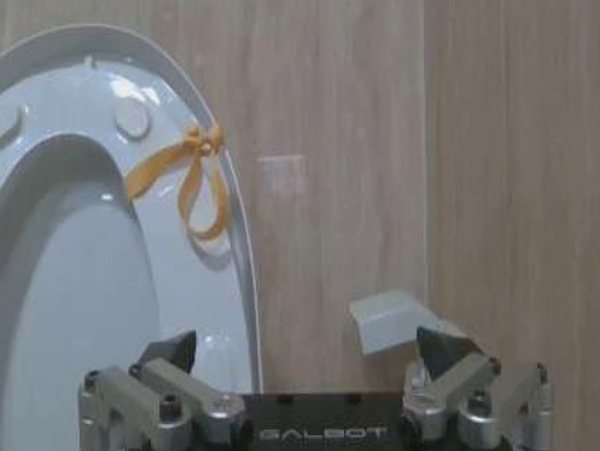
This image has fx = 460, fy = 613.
please estimate depth for the point at (195,232)
Give it in cm. about 41.5 centimeters
quick q: the point at (383,150) farther from cam than the point at (208,309)? Write 1 for yes and 0 for no. 1
Determine the additional camera distance of the point at (501,113) over the point at (482,421). Give it in cm. about 41.6 centimeters
Please verify whether the lens is less than 35 centimeters from the point at (46,238). Write 1 for yes and 0 for no. 0
What's the depth of the point at (502,142) in this frame? Give it in cm. about 54.4 centimeters
